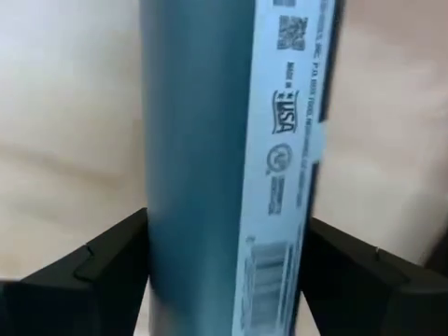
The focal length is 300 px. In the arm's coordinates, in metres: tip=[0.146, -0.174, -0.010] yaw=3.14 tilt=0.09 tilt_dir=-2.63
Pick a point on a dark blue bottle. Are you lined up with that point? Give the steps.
Dark blue bottle: pixel (226, 140)
Where the gripper would land: (221, 220)
Gap right in the picture ≈ -0.007 m
Gap up in the picture ≈ 0.039 m
Picture right, in the arm's axes = (cos(yaw), sin(yaw)) = (cos(3.14), sin(3.14)) = (-1.000, 0.002)
Picture up, in the arm's axes = (-sin(yaw), cos(yaw)) = (-0.002, -1.000)
Move = gap right × picture right + gap up × picture up = -0.007 × (-1.000, 0.002) + 0.039 × (-0.002, -1.000) = (0.007, -0.039) m
Goal = tip + move = (0.146, -0.174) + (0.007, -0.039) = (0.153, -0.213) m
Distance to move = √(0.007² + (-0.039)²) = 0.040 m
Lined up (within 0.02 m)? 0.040 ≥ 0.02, so no
